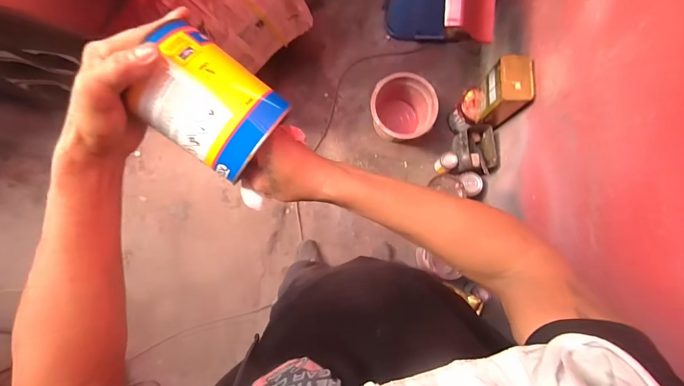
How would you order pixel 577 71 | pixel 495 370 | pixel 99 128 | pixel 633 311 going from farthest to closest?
1. pixel 577 71
2. pixel 633 311
3. pixel 99 128
4. pixel 495 370

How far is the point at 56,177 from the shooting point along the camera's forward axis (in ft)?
0.916

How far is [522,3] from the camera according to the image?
3.864 ft

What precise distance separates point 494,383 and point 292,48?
1635 mm

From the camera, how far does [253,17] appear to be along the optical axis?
3.436 ft

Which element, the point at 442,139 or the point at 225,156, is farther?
the point at 442,139

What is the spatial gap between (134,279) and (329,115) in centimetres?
117.6

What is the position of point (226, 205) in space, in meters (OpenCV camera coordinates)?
(-0.540, 0.057, 1.453)

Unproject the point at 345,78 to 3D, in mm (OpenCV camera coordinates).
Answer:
(17, -548, 1495)

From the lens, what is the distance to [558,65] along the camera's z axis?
97.6 cm

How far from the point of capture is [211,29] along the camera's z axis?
983mm

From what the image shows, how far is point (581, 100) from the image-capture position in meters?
0.877

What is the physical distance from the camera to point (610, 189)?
73.5 cm

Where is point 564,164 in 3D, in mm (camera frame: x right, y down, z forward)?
(650, -85, 923)

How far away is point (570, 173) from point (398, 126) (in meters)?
0.795

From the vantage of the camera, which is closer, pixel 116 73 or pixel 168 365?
pixel 116 73

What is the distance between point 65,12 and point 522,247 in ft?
5.022

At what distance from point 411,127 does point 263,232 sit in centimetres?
85.6

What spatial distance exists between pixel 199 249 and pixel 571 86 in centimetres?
154.9

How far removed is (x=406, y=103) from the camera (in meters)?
1.446

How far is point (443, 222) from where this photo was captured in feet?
1.097

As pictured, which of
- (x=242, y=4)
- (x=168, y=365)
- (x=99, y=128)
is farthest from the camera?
(x=168, y=365)

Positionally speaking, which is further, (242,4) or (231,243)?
(231,243)
